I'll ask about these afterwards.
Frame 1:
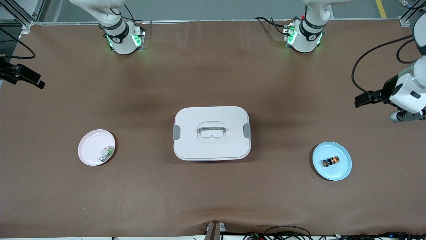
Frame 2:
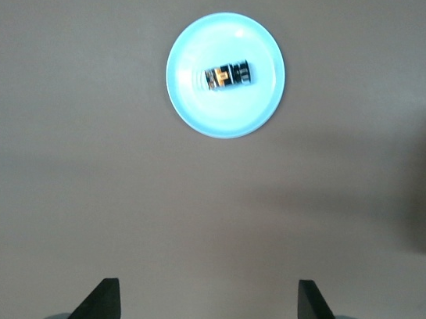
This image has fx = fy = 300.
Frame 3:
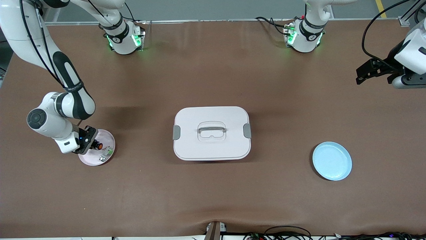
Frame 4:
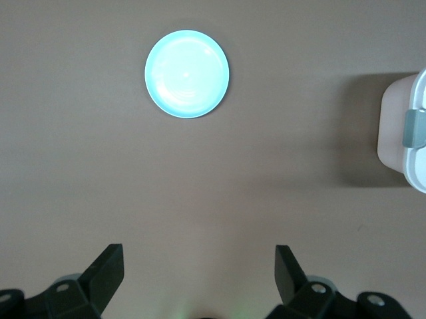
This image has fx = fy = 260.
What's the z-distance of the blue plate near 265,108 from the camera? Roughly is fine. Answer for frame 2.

About 488 mm

